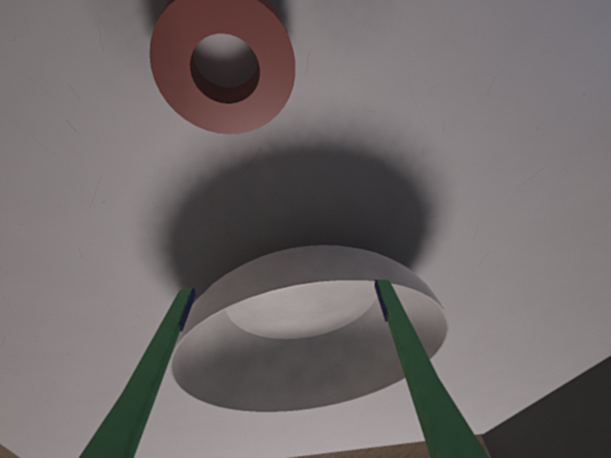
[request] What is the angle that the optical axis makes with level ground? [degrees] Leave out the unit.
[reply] 44
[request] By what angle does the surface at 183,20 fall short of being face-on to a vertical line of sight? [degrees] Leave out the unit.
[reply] 0
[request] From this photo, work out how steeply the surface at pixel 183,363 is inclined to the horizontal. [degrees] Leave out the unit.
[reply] 76
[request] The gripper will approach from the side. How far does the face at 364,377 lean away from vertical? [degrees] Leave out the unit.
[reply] 13
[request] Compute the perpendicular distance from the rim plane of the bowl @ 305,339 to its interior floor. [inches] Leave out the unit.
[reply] 2.4
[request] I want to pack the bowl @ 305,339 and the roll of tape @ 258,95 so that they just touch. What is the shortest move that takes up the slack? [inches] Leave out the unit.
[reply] 3.3
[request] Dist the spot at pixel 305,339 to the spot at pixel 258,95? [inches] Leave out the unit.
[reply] 11.0
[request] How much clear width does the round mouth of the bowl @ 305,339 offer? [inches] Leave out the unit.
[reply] 8.6
